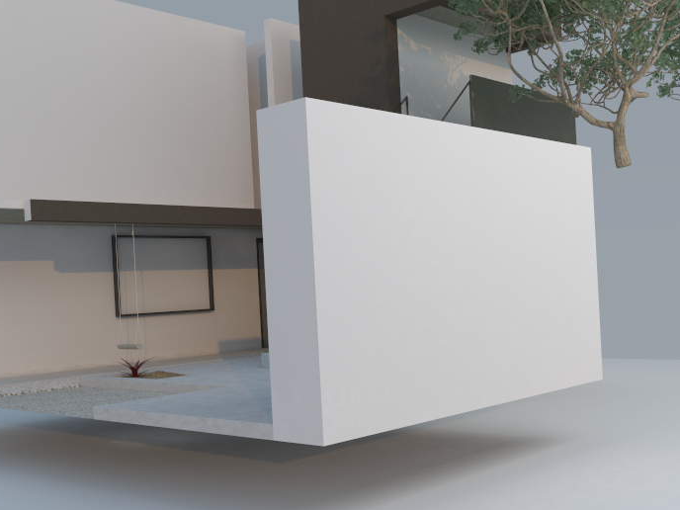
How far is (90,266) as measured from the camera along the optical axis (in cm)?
1324

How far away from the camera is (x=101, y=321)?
13316 mm

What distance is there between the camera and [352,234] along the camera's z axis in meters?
6.21

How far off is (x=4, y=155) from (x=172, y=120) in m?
3.18

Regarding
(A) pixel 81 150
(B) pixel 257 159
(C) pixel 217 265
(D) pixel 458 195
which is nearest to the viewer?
(D) pixel 458 195

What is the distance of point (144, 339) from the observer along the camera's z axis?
13902 mm

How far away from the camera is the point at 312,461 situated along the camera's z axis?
861 centimetres

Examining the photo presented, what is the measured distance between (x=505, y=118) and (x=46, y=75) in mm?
6930

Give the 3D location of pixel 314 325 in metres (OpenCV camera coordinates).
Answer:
(-0.17, 0.48, 5.89)

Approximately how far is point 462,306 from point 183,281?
823 cm

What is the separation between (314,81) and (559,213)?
22.1 feet

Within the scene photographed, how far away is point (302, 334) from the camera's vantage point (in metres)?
5.97

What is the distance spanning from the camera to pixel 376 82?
13449 mm

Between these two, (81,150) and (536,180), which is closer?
(536,180)

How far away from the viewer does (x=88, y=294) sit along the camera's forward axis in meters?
13.2

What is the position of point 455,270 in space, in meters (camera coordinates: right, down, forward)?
(0.93, 0.13, 7.14)

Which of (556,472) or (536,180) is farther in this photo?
(536,180)

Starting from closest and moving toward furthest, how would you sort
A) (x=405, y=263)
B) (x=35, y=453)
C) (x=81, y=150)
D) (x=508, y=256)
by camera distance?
(x=405, y=263)
(x=508, y=256)
(x=35, y=453)
(x=81, y=150)

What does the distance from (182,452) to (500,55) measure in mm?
9691

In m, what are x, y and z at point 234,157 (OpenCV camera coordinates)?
(-1.89, -1.74, 15.66)

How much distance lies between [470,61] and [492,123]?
7.34 feet

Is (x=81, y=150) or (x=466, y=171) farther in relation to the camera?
(x=81, y=150)

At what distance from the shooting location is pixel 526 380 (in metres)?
7.87
